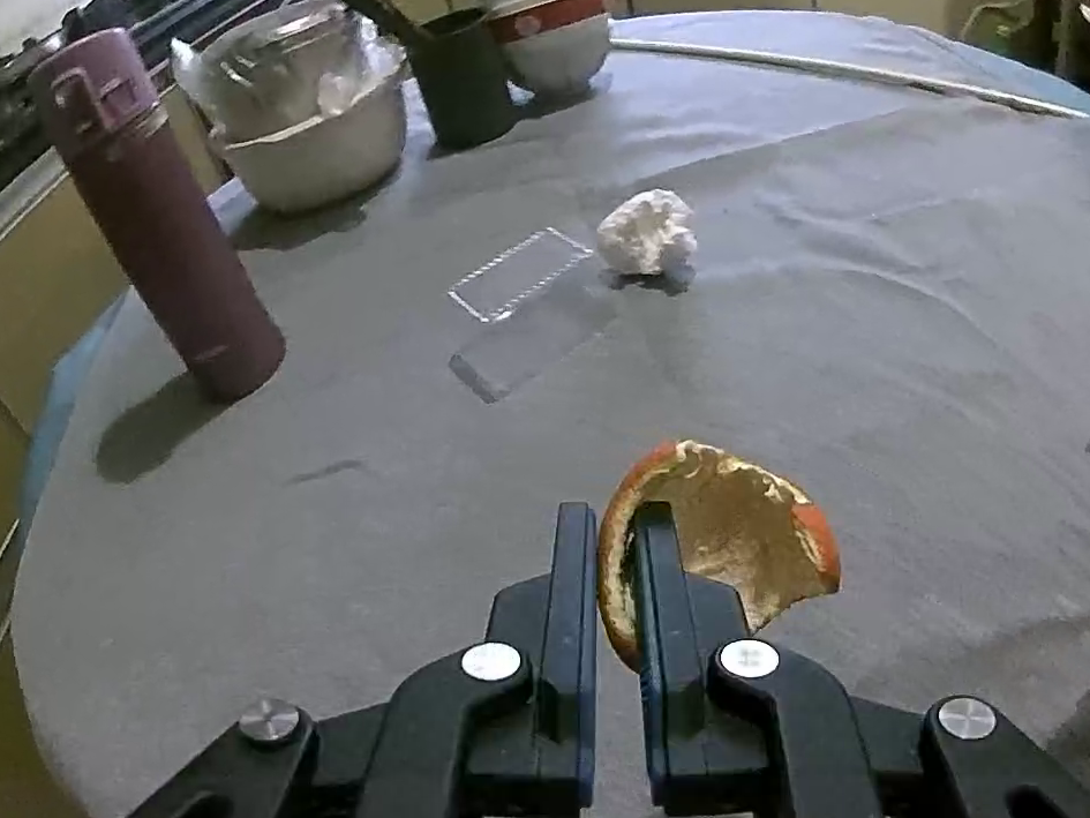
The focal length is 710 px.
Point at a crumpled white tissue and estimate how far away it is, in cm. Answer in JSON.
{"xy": [648, 233], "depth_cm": 38.2}
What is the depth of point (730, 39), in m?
0.657
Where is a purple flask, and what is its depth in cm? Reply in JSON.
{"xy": [156, 219], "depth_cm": 31.0}
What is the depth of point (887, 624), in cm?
22.3
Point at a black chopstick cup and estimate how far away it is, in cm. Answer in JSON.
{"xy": [470, 81], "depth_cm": 54.3}
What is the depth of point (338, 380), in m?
0.377
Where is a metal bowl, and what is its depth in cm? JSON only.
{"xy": [312, 127], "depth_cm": 47.3}
